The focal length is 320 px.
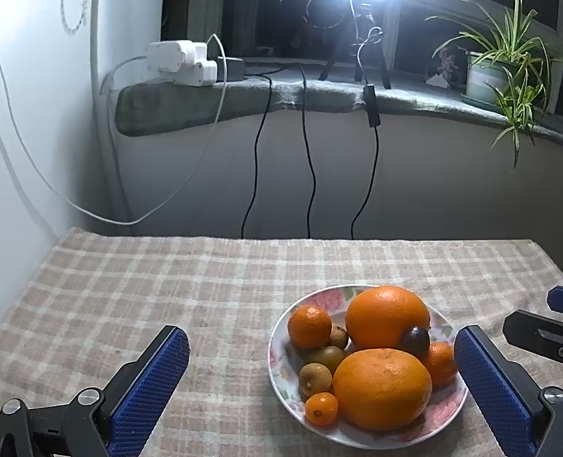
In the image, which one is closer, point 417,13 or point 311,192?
point 311,192

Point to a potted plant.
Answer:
(501, 65)

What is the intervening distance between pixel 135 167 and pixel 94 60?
22.4cm

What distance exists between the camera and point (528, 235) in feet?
1.968

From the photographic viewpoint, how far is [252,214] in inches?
23.20

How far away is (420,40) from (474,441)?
1315mm

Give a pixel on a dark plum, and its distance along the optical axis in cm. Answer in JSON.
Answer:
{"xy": [415, 340], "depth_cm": 22.4}

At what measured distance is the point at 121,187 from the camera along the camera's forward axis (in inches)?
23.02

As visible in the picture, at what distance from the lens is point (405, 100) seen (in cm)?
47.4

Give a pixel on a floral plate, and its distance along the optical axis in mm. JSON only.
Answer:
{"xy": [448, 421], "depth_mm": 184}

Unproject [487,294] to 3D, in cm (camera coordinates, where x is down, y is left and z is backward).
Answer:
(8.7, -26.7, -35.1)

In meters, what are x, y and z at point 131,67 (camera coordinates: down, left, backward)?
(-0.309, 0.298, -0.517)

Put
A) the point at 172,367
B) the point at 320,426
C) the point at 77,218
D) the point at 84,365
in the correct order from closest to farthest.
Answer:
the point at 172,367
the point at 320,426
the point at 84,365
the point at 77,218

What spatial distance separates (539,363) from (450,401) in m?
0.151

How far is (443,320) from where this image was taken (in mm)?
279

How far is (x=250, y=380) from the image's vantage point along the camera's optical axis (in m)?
0.265

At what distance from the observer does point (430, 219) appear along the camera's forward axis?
1.902 ft

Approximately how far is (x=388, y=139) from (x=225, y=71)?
28.8 cm

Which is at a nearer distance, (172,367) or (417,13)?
(172,367)

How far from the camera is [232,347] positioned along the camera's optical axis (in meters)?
0.296
